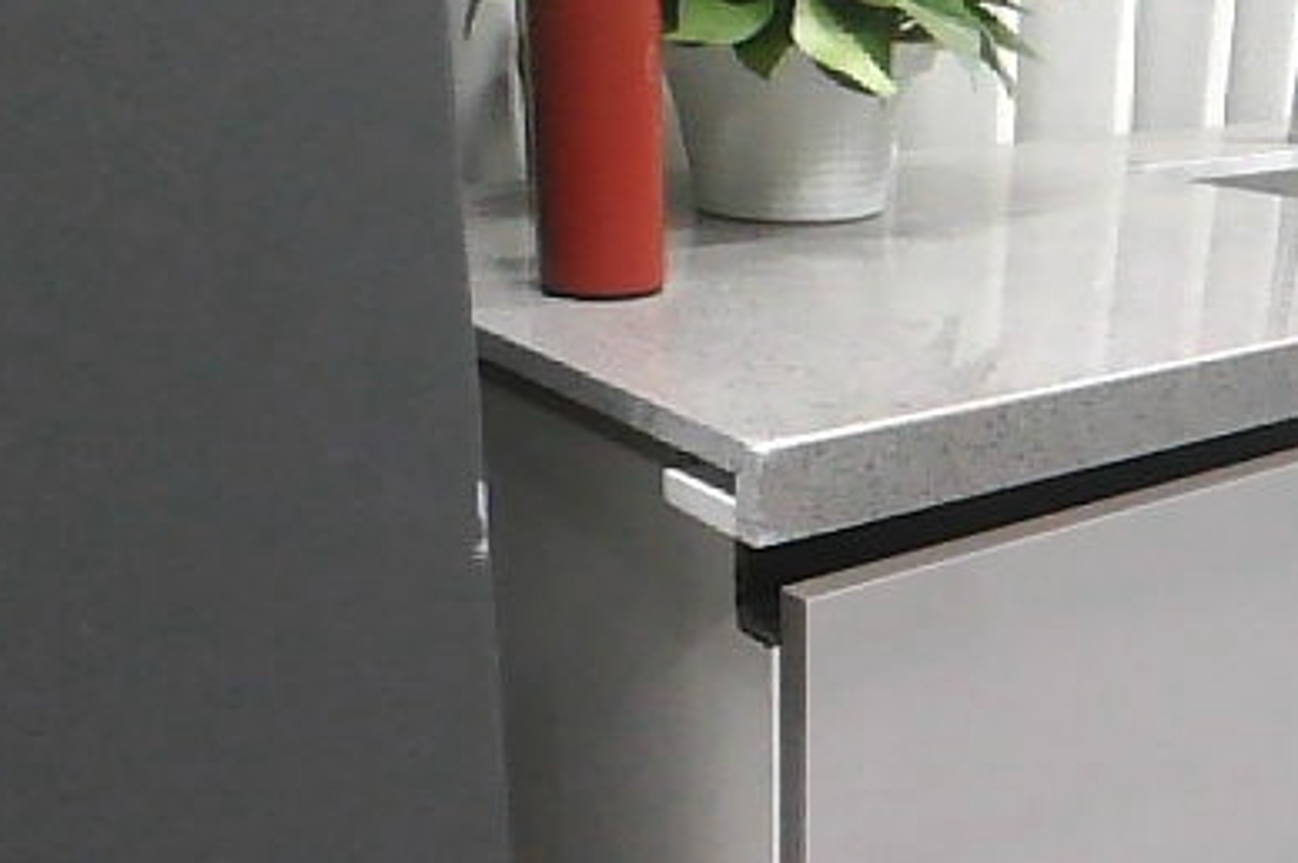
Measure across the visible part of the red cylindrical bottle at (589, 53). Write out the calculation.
Actual span: about 6.6 cm
Edge pixels: (528, 55), (661, 51)
Span in the image = sqrt((661 - 528)^2 + (55 - 51)^2) = 133 px
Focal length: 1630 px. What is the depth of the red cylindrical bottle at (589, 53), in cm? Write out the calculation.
Distance from the camera = focal length * actual span / span in the image = 1630 * 6.6 / 133 = 80.9 cm
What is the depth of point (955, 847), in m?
0.77
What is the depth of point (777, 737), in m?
0.69
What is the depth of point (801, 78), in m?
1.06
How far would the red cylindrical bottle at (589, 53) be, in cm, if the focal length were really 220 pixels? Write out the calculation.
Distance from the camera = focal length * actual span / span in the image = 220 * 6.6 / 133 = 10.9 cm
